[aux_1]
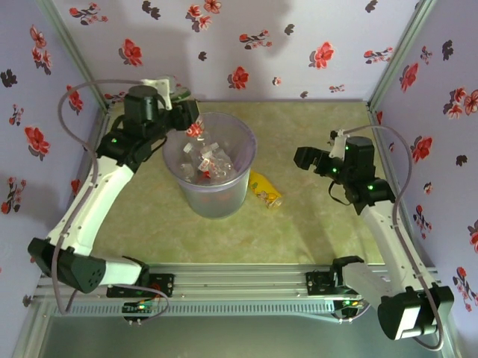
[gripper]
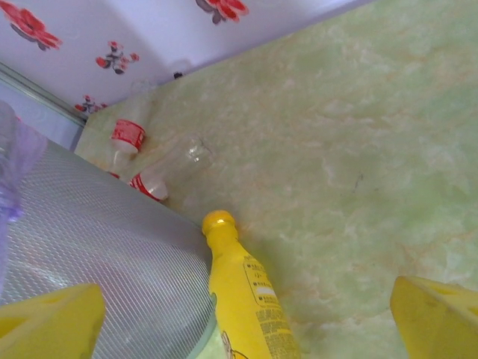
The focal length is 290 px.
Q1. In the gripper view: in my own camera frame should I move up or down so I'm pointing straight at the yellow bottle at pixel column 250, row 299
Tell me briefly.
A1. Move the hand down.

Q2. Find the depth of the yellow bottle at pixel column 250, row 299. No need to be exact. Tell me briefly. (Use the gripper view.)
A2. Approximately 28 cm.

